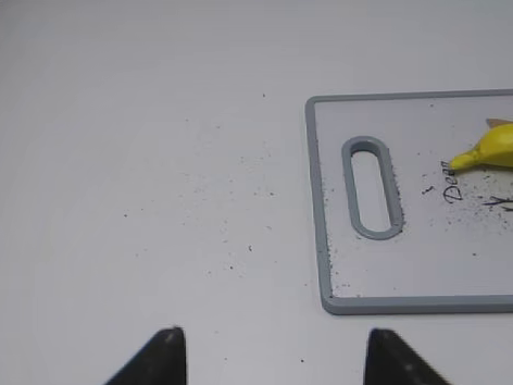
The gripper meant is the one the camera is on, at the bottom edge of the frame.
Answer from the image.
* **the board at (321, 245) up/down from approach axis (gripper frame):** down by 80 millimetres
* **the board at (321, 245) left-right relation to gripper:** right
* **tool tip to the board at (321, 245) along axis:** 270 millimetres
